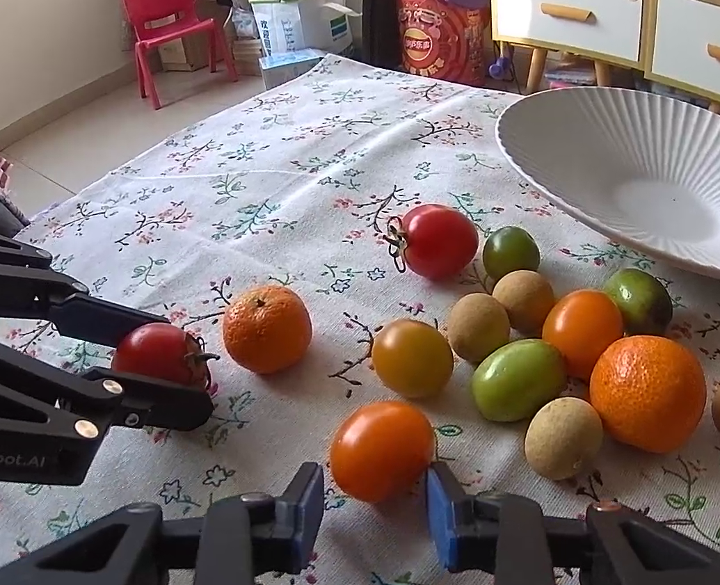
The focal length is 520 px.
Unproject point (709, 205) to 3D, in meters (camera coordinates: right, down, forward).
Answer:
(0.211, -0.060, 0.261)

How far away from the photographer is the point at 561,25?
3.333ft

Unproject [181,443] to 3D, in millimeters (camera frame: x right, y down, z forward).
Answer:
(-71, 58, 189)

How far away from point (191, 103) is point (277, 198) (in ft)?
5.140

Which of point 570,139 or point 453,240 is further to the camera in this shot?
point 570,139

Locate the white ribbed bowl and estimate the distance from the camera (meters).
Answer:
(691, 145), 0.287 meters

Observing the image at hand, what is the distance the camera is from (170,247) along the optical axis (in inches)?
11.82

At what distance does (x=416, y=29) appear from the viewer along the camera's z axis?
1.309 meters

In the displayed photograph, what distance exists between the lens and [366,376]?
8.04 inches

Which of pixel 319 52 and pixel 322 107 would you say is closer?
pixel 322 107

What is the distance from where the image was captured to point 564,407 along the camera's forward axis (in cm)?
15.3

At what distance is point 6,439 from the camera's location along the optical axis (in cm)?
9.9

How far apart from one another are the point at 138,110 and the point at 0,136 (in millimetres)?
776

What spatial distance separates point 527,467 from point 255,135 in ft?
1.148

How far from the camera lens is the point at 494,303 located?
0.645 ft

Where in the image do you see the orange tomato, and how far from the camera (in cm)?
(382, 449), 14.5 cm

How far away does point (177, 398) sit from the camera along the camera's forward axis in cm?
17.4

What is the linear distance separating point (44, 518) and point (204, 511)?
0.237 ft

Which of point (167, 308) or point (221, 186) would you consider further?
point (221, 186)
